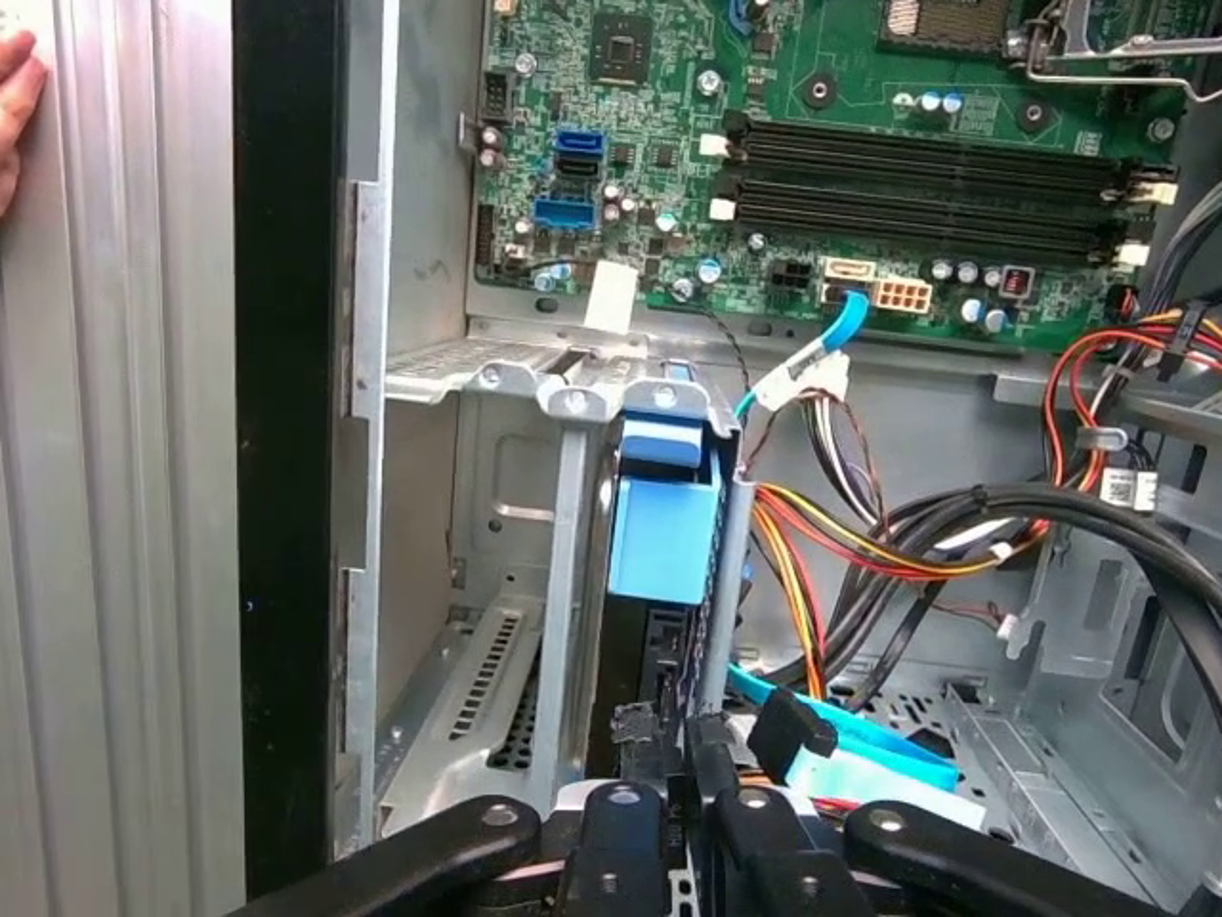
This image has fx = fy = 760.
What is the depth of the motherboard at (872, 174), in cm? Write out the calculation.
Actual size ~ 24.2 cm
Endpoints: (478, 174), (1175, 174)
Apparent size = 1175 - 478 = 697 px
Depth = focal length * actual size / apparent size = 760 * 24.2 / 697 = 26.4 cm
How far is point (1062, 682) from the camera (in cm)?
29.1
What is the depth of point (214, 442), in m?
0.332
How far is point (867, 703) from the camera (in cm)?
31.4
